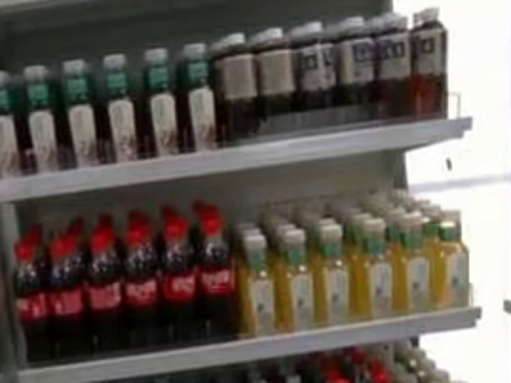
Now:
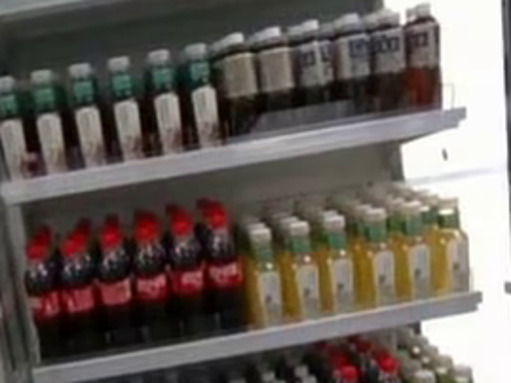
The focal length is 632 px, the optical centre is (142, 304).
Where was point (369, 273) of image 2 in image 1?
[365, 285]
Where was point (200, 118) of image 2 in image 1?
[196, 120]
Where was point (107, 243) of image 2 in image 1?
[98, 245]
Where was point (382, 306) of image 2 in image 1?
[378, 318]
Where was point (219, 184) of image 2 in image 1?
[215, 188]
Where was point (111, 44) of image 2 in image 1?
[108, 41]
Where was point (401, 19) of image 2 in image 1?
[408, 24]
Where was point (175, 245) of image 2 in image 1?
[168, 249]
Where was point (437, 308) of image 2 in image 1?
[435, 322]
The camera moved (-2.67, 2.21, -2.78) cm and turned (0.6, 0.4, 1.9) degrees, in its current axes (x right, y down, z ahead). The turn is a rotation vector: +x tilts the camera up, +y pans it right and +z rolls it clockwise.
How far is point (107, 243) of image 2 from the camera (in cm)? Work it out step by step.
Match in image 1: (98, 245)
Lens distortion: small
Without the rotation = (98, 245) rotated by (-0.6, -0.4, -1.9) degrees = (92, 253)
Disparity in x = 92 − 107 = -15 px
Pixels from centre = 92 − 142 = -50 px
Depth = (focal length × move right − pixels from centre × move ahead) / disparity = (632 × (-2.67) − (-50) × (-2.78)) / (-15) = (-1687.44 − 139) / (-15) = -1826.44 / (-15) = 121.8 cm
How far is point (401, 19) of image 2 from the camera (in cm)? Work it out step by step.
Match in image 1: (408, 24)
Lens distortion: small
Without the rotation = (408, 24) rotated by (-0.6, -0.4, -1.9) degrees = (392, 24)
Disparity in x = 392 − 401 = -9 px, too small to triangulate
Depth ≈ 115.3 cm
